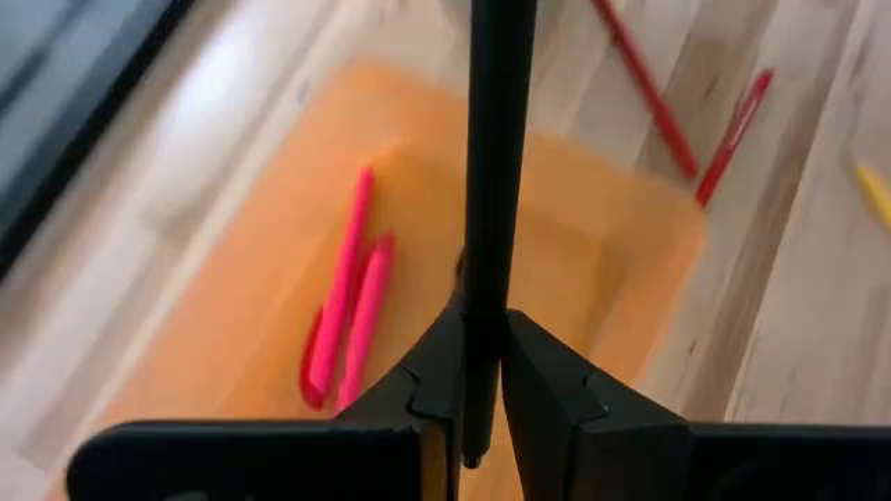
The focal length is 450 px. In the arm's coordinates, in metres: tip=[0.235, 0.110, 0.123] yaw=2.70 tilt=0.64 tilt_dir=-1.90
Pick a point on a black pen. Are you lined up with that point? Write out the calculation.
Black pen: pixel (494, 167)
Spot straight below the gripper: (490, 332)
Error right in the picture ≈ 0.002 m
Error up in the picture ≈ 0.024 m
Picture right, in the arm's axes = (cos(yaw), sin(yaw)) = (cos(2.70), sin(2.70)) = (-0.904, 0.427)
Picture up, in the arm's axes = (-sin(yaw), cos(yaw)) = (-0.427, -0.904)
Move = error right × picture right + error up × picture up = 0.002 × (-0.904, 0.427) + 0.024 × (-0.427, -0.904) = (-0.012, -0.021) m
Target = tip + move = (0.235, 0.110) + (-0.012, -0.021) = (0.223, 0.089) m
Distance to move = √((-0.012)² + (-0.021)²) = 0.024 m
Lined up (within 0.02 m)? 0.024 ≥ 0.02, so no
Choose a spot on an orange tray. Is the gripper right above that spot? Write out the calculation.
Orange tray: pixel (585, 223)
Spot straight below the gripper: (490, 332)
Error right in the picture ≈ 0.055 m
Error up in the picture ≈ 0.076 m
Picture right, in the arm's axes = (cos(yaw), sin(yaw)) = (cos(2.70), sin(2.70)) = (-0.904, 0.427)
Picture up, in the arm's axes = (-sin(yaw), cos(yaw)) = (-0.427, -0.904)
Move = error right × picture right + error up × picture up = 0.055 × (-0.904, 0.427) + 0.076 × (-0.427, -0.904) = (-0.082, -0.045) m
Target = tip + move = (0.235, 0.110) + (-0.082, -0.045) = (0.153, 0.065) m
Distance to move = √((-0.082)² + (-0.045)²) = 0.094 m
Lined up (within 0.02 m)? 0.094 ≥ 0.02, so no
